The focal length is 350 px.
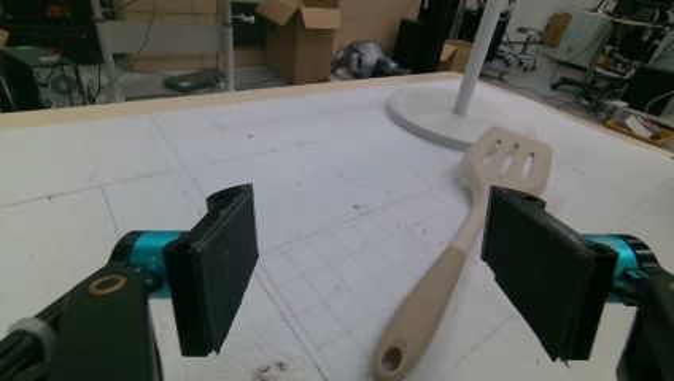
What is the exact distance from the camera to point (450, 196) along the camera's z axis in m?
0.328

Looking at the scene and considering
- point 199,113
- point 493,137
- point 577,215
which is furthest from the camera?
point 199,113

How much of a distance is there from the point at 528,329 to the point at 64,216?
0.322 metres

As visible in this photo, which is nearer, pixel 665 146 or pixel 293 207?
pixel 293 207

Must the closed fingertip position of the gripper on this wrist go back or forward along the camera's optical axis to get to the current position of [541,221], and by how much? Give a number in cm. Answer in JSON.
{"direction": "back", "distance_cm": 3.4}

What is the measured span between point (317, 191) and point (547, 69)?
4.607 meters

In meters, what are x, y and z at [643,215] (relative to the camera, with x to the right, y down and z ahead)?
(0.309, 0.025, 0.345)

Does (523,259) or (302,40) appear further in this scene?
(302,40)

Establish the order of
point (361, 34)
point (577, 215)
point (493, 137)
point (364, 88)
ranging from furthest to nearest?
1. point (361, 34)
2. point (364, 88)
3. point (493, 137)
4. point (577, 215)

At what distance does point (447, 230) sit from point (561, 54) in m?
4.590

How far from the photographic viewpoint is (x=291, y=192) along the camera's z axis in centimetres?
30.1

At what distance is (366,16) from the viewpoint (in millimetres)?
2962

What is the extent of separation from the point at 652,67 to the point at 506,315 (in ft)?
12.445

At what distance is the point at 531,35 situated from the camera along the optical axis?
4.016 metres

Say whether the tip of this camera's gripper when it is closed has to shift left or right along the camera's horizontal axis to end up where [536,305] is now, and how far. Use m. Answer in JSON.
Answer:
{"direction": "right", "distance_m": 0.037}

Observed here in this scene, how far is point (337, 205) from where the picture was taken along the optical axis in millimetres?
294

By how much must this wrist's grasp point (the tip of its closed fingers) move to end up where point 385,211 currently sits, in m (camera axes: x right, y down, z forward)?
(0.032, 0.011, 0.181)

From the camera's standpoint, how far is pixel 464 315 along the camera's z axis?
21.6cm

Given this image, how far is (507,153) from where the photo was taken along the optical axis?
357 mm

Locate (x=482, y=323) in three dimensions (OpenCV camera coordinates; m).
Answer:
(0.090, 0.082, 0.213)

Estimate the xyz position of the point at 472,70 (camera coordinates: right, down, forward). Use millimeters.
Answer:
(180, -159, 456)

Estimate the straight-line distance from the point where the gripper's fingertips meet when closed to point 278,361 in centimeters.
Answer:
11.1

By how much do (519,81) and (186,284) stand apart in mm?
4019

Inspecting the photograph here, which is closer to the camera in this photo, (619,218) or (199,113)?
(619,218)

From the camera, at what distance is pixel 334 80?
2.593m

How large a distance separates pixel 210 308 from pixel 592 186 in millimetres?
441

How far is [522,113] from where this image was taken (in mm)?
567
